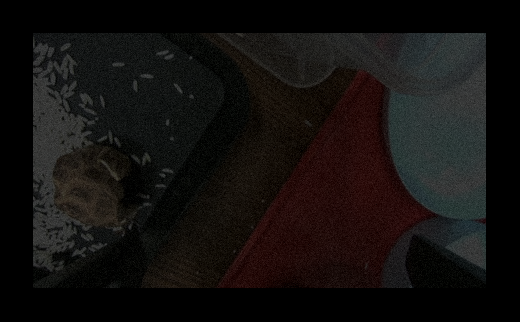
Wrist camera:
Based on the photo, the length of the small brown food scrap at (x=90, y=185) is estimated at 4.4 cm.
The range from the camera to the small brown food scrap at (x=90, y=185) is 14.0 cm.
